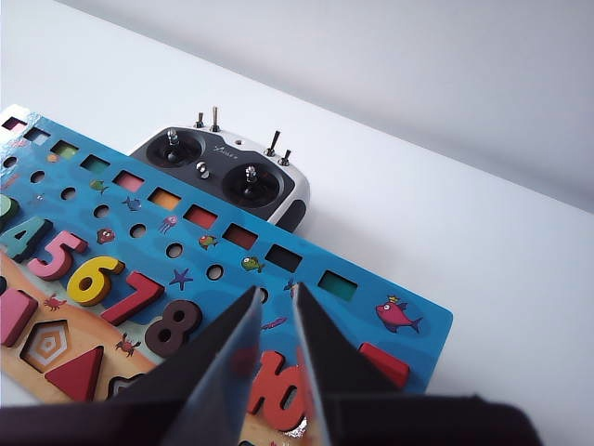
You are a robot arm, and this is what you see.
Relative to my gripper, is the radio controller at <225, 173> on the left or the right?

Left.

From the wrist camera view, is the puzzle board at <408, 327> on the gripper's left side?

No.

How far is it, along the gripper's heading, from the fingertips to the radio controller at <225, 173>? I need it in inches.

About 9.7 inches.

How far in front of the tool tip does the puzzle board at <408, 327> sit along the tool axis, ignoring sideways offset? I need it in inches.

About 4.3 inches.

